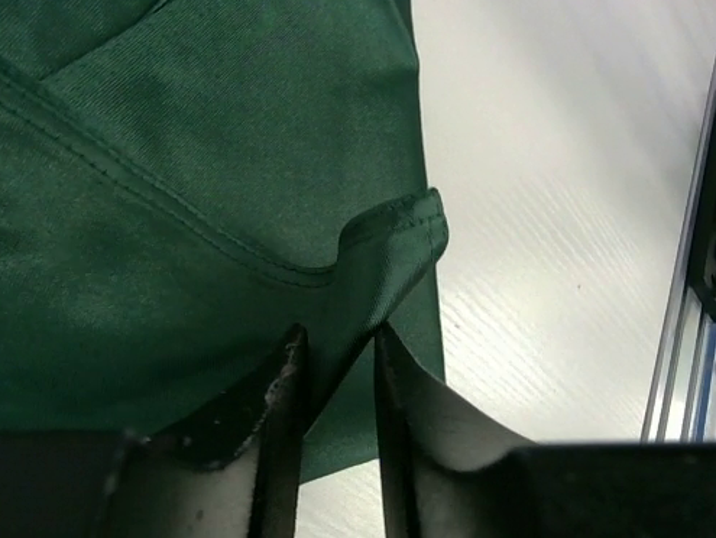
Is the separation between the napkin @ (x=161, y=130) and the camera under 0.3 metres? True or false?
true
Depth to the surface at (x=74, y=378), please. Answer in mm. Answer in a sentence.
Looking through the camera, the surface at (x=74, y=378) is about 125 millimetres away.
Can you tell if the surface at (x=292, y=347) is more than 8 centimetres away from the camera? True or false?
true
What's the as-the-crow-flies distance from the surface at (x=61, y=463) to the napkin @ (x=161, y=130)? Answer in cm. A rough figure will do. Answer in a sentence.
The real-world distance between the surface at (x=61, y=463) and the napkin @ (x=161, y=130) is approximately 12 centimetres.
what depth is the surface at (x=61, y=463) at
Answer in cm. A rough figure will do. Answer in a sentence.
The surface at (x=61, y=463) has a depth from the camera of 3 centimetres.
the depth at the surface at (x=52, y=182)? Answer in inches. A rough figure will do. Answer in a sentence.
Measured from the camera, the surface at (x=52, y=182) is 5 inches away.
